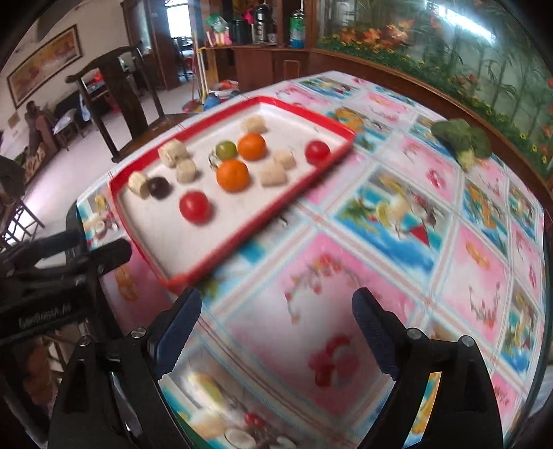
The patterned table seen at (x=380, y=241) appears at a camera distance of 19.6 centimetres.
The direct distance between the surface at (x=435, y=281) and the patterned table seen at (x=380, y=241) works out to 7.7 centimetres.
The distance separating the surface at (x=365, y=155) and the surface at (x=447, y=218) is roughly 14.7 centimetres.
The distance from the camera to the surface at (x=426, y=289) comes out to 16.4 centimetres.
